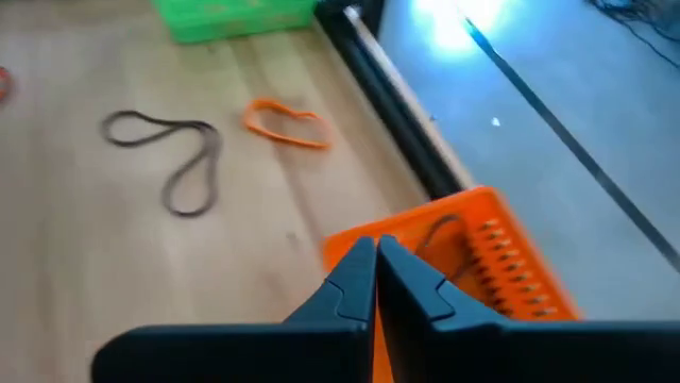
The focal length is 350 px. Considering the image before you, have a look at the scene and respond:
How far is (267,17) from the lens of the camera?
1.038 ft

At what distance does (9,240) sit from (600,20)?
2.790 m

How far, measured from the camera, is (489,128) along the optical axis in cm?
152.7

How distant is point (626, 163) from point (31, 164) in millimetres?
1959

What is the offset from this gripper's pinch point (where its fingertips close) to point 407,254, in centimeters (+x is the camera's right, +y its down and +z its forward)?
(0.5, -0.2, -2.1)

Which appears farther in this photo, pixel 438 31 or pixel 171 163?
pixel 438 31

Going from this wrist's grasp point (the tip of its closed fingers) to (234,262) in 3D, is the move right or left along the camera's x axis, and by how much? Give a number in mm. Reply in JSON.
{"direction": "left", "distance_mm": 83}

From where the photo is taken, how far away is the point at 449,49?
5.844 feet

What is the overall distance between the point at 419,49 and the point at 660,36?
1.593m

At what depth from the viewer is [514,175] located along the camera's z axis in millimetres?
1410

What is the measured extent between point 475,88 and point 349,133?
156.1 centimetres

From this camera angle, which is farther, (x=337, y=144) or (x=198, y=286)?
(x=337, y=144)

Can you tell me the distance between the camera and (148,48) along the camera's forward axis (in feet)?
0.995

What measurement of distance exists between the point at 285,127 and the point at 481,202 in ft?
0.527

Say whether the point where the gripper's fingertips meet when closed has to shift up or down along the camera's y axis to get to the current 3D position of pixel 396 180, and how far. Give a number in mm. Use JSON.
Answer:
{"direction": "up", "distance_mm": 27}

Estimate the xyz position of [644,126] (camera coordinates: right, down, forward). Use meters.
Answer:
(1.454, -0.316, 1.670)

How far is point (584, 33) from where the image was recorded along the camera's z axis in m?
2.005

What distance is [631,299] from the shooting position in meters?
1.195

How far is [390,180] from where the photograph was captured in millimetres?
268

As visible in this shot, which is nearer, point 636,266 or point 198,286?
point 198,286

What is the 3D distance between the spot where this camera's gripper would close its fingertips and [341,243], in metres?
0.069

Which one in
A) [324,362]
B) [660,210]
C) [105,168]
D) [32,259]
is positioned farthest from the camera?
[660,210]

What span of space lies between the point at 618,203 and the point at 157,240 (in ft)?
5.633

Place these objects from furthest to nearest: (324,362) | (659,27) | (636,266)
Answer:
1. (659,27)
2. (636,266)
3. (324,362)

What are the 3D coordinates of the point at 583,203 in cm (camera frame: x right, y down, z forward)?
(95.7, 5.3, 138.3)

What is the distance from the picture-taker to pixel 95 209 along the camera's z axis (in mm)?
224

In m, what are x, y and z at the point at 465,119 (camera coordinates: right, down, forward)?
(0.529, -0.316, 1.534)
